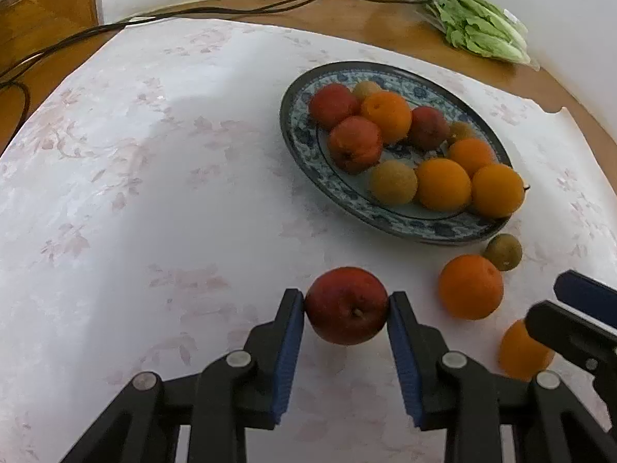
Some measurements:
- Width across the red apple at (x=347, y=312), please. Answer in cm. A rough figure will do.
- About 3 cm.
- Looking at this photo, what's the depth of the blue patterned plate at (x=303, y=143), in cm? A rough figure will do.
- About 19 cm.
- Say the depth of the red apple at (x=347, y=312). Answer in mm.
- About 108 mm.
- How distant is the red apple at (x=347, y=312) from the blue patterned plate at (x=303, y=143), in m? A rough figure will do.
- About 0.11 m.
